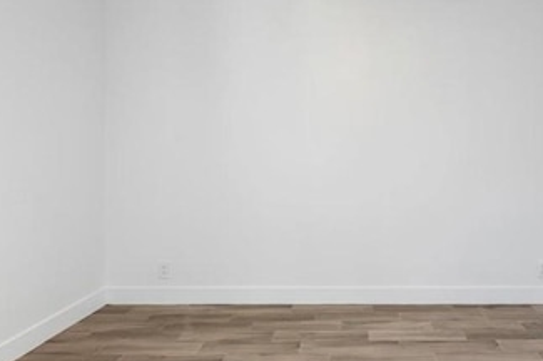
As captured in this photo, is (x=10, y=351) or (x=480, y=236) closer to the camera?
(x=10, y=351)

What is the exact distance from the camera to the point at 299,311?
424 cm

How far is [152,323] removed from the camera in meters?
4.05

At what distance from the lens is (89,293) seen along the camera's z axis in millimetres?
4332

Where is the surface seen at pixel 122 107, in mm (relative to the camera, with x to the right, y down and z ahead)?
(-1132, -561, 4522)

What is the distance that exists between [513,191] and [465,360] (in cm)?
158

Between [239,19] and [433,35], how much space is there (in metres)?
1.46

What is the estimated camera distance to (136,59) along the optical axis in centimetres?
450

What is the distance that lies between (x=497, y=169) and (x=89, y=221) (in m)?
3.00

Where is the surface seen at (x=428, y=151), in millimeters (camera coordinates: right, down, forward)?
(1170, -221, 4320)

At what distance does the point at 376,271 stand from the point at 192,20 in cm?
234

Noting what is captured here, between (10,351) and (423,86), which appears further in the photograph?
(423,86)

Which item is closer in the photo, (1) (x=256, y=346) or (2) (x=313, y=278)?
(1) (x=256, y=346)

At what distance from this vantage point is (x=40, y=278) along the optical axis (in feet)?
12.1

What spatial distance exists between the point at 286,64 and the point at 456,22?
1304mm

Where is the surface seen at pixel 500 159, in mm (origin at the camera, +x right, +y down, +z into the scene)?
(1696, -157, 4282)

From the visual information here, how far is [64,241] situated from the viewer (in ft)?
13.0

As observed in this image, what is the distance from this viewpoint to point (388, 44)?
14.1 feet

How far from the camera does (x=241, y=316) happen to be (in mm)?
4157

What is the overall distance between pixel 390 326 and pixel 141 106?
2417 mm

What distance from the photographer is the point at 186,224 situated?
4511 mm
